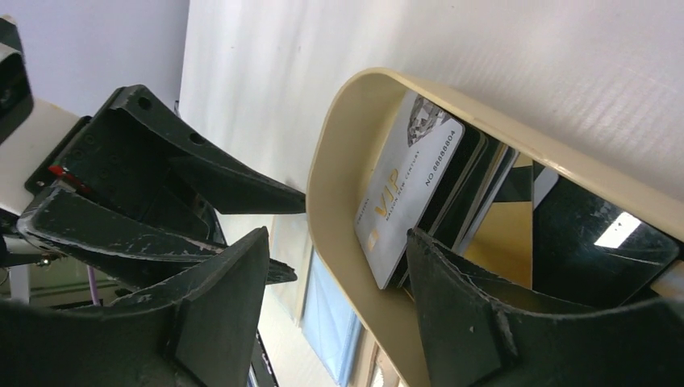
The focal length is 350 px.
In terms of distance from the camera, does pixel (327, 104) exceed pixel (551, 301)?
yes
In terms of distance from the camera, does pixel (293, 60) exceed pixel (589, 257)?
yes
In terms of distance from the camera, does pixel (153, 219) exceed pixel (73, 92)?
no
how about pixel (249, 339), is it farther than 6.2 centimeters from the camera
yes
Please compute the straight-line distance between pixel (153, 219) and pixel (327, 104). (Unit: cm)
14.0 centimeters
Measure the straight-line distance from pixel (73, 92) to pixel (589, 257). (Unit: cm)
85.6 centimeters
